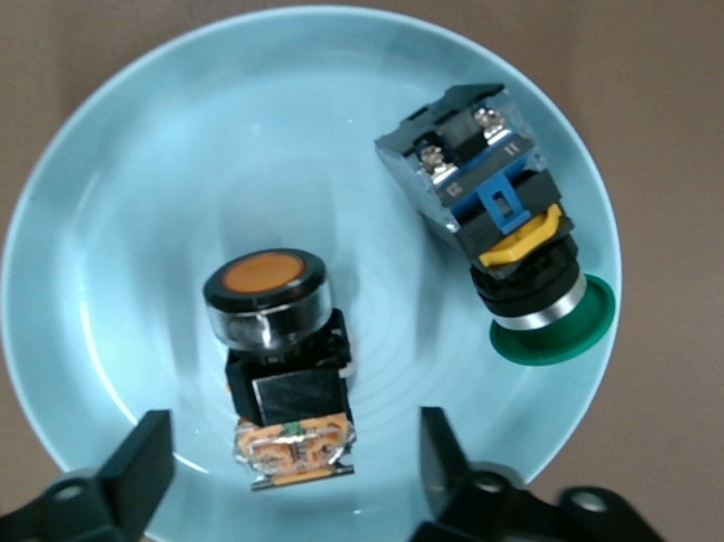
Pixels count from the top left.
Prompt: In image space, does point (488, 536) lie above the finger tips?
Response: no

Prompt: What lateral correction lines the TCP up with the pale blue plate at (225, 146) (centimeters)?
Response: 2.0 cm left

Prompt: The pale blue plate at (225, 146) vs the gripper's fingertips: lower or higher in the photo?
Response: higher

